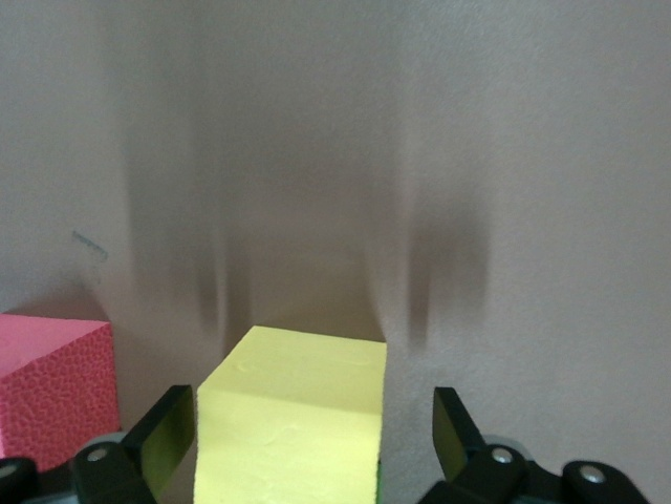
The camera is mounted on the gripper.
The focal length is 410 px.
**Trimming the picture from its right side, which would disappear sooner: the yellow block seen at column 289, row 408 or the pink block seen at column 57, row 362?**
The yellow block

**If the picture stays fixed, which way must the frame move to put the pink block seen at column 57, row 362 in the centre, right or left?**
Left

